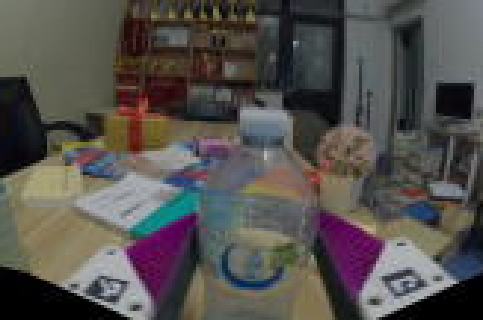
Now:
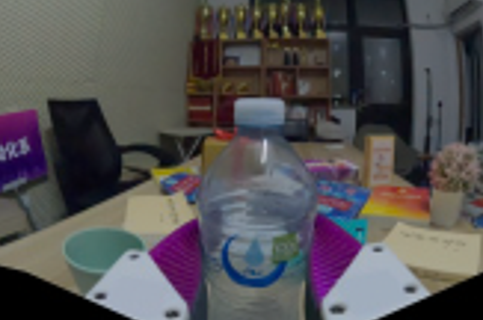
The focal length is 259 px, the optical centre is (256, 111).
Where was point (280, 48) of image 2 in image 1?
[209, 30]
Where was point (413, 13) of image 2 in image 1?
[350, 3]
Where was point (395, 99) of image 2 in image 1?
[327, 86]
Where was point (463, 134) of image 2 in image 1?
[395, 125]
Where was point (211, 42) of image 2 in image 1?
[142, 22]
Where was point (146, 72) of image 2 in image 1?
[75, 50]
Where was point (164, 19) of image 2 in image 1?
out of view
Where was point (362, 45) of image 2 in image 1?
[293, 31]
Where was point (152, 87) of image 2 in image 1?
[80, 65]
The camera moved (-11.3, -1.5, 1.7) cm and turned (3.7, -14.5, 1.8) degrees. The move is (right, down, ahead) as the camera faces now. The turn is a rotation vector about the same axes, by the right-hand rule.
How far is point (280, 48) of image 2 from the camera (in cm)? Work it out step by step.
Same point in image 1: (209, 30)
Lens distortion: small
Corrected for the turn = (209, 30) rotated by (-3.7, 14.5, -1.8) degrees = (273, 50)
Disparity in x = 273 − 280 = -7 px, too small to triangulate
Depth ≈ 322.0 cm
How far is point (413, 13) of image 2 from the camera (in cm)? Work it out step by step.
Same point in image 1: (350, 3)
Lens distortion: too large to triangulate
Depth ≈ 312.3 cm
